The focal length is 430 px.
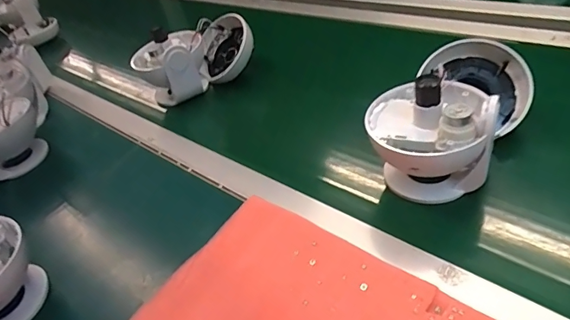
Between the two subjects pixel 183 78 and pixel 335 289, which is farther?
pixel 183 78

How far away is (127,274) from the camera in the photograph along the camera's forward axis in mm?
454

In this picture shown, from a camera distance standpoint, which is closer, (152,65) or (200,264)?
(200,264)

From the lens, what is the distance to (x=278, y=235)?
424 millimetres

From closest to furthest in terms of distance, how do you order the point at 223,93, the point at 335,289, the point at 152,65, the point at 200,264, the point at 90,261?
the point at 335,289 → the point at 200,264 → the point at 90,261 → the point at 152,65 → the point at 223,93

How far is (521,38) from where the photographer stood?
0.653 meters

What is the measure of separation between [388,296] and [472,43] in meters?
0.308

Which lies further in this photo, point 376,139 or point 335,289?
point 376,139

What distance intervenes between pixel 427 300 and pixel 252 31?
49.0 cm

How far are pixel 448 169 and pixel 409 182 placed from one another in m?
0.055

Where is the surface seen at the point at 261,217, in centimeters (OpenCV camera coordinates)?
(-2.5, 6.0, 44.5)

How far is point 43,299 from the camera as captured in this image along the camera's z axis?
440 millimetres

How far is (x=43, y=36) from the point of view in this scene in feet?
3.410

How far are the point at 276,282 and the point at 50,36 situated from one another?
989 millimetres

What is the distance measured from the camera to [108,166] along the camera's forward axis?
61.8 centimetres

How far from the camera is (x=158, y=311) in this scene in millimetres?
387

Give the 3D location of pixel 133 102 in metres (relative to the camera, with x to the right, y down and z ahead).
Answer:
(-0.256, -0.096, 0.720)

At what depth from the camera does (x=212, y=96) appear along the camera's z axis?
740 mm

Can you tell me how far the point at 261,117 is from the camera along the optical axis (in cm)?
80.1

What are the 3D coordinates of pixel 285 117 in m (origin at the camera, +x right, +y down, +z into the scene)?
(0.000, -0.080, 0.808)

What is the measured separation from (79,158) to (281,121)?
1.180 ft

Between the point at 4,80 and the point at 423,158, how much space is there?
2.124ft

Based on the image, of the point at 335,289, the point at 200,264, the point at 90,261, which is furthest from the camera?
the point at 90,261
